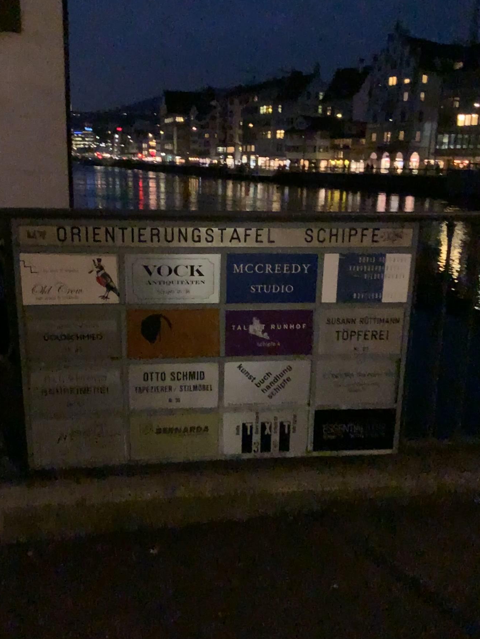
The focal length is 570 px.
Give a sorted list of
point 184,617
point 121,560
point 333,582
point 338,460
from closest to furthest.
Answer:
point 184,617
point 333,582
point 121,560
point 338,460

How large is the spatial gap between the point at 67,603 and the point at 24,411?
2.17 ft

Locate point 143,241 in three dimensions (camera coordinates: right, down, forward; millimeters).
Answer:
(-332, -268, 1970)

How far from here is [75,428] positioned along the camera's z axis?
211 cm

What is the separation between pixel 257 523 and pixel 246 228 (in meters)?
1.09

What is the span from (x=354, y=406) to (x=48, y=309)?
120 centimetres

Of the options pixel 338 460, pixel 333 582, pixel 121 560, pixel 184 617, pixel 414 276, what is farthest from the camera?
pixel 338 460

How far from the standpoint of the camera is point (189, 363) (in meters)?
2.10

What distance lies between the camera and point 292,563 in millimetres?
1938

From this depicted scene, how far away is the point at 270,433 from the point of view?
2231mm

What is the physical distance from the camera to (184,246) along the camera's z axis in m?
1.98

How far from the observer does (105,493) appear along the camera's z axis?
212 cm

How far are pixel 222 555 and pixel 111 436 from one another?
58 centimetres

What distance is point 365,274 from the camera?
209 cm

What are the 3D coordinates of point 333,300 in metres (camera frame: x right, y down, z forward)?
(0.34, -0.07, 2.10)

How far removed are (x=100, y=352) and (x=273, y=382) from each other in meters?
0.64

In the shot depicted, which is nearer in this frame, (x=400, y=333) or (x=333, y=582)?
(x=333, y=582)

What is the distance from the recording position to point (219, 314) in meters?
2.06

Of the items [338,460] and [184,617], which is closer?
[184,617]

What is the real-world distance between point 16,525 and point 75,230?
108 centimetres

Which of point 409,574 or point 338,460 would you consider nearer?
point 409,574

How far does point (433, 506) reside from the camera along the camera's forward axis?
7.31 feet

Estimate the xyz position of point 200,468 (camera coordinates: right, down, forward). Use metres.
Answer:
(-0.15, 0.57, 2.20)
